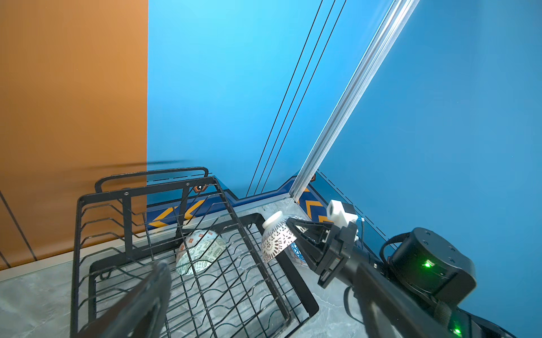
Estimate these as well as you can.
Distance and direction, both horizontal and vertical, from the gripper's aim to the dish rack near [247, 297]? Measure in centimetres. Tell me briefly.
Shift it 3.8 centimeters left and 38.6 centimeters down.
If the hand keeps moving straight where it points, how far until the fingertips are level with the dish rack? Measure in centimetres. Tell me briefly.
About 21.6 centimeters.
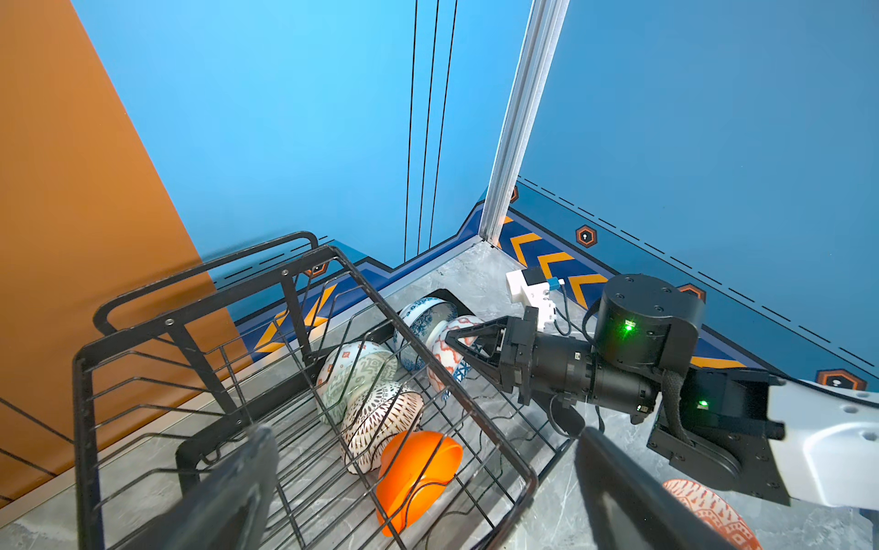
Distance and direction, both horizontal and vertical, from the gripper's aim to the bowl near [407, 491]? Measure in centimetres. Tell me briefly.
Shift it 2.0 centimeters left and 26.5 centimeters down.
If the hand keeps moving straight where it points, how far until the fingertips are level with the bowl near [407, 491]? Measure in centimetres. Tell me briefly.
About 13.8 centimeters.
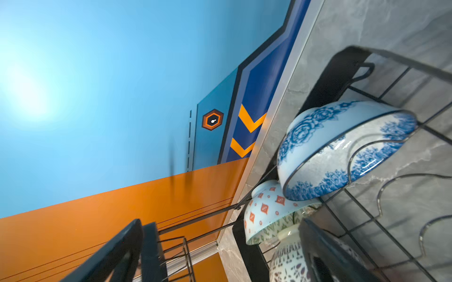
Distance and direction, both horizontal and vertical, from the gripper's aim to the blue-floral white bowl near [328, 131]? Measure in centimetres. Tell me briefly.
Shift it 8.0 centimeters right and 3.9 centimeters up.
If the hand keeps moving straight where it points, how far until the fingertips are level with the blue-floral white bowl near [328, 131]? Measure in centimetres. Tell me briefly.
About 4.2 centimeters.
